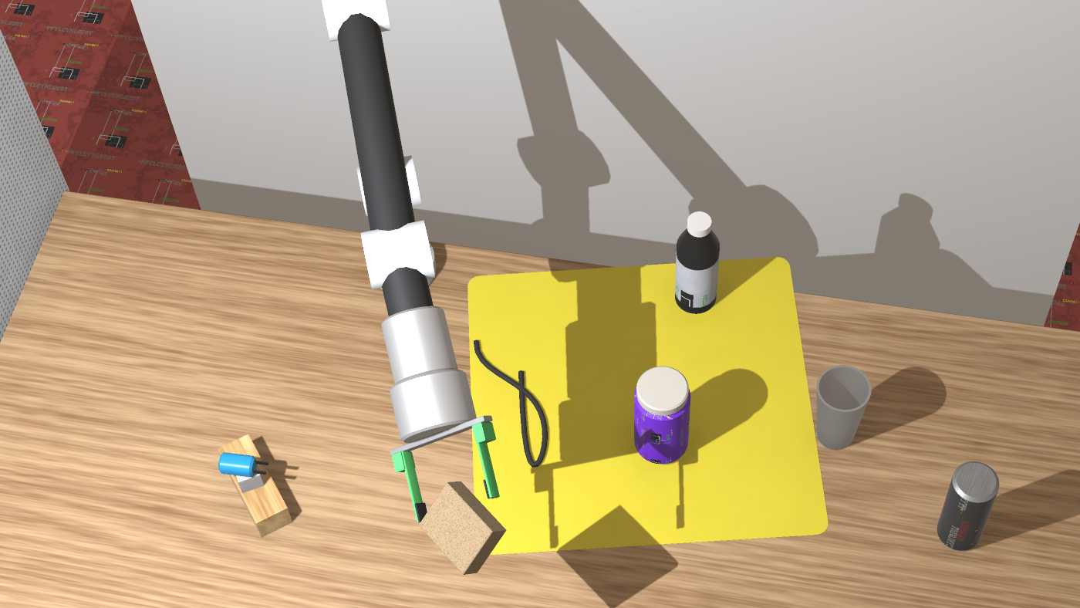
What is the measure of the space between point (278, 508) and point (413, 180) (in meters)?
0.432

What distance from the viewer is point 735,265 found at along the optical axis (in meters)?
2.414

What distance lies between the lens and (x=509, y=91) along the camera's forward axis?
2.727 m

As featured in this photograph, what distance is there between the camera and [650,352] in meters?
2.345

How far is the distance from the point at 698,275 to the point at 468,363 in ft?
1.040

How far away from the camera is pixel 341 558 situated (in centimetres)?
220.4

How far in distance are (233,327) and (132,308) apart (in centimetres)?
14.2

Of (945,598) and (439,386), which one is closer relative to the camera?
(439,386)

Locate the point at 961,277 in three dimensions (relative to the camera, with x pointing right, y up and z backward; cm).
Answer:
(67.0, 4.2, -289.3)

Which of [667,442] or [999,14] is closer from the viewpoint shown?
[667,442]

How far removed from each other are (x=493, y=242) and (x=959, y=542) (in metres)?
1.151

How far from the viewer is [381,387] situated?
2334 mm

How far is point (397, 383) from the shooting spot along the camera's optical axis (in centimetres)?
193.9

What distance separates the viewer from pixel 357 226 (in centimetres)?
311.2

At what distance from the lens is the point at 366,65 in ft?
6.695

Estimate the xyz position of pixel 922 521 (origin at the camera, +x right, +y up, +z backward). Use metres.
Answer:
(0.461, -0.262, -2.198)
